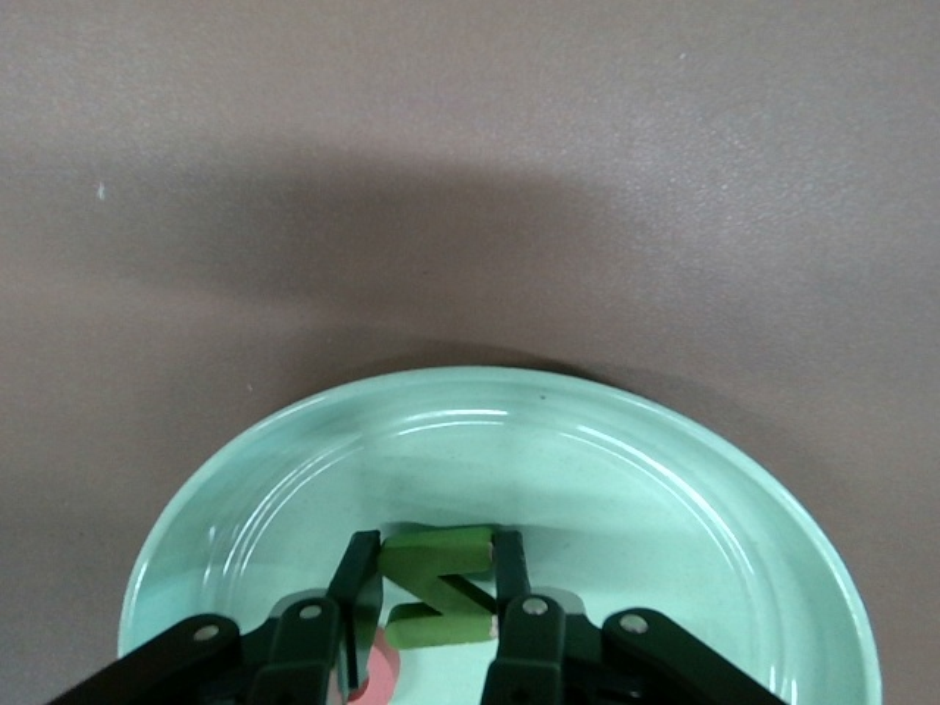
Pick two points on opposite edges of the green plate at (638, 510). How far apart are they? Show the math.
Physical size ≈ 15.5 cm
Edges: (174, 499), (833, 550)
Size in the image = √((833 - 174)² + (550 - 499)²) = 661 px
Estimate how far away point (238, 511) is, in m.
0.15
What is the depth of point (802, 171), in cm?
13.3
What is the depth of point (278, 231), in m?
0.15
